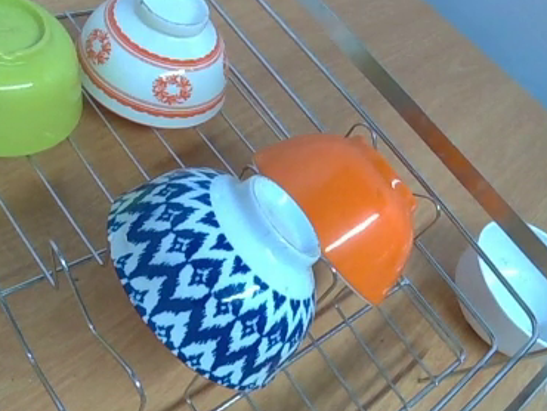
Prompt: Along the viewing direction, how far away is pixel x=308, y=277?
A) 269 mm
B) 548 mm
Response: A

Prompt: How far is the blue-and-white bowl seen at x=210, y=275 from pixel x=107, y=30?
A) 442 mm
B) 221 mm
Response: B

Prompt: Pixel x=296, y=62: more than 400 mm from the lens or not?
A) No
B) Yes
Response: B

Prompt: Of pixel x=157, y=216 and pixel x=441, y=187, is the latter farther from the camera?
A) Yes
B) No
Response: A

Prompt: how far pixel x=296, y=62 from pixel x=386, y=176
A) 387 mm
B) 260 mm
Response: B

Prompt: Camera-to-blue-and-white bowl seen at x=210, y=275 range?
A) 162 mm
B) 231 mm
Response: B

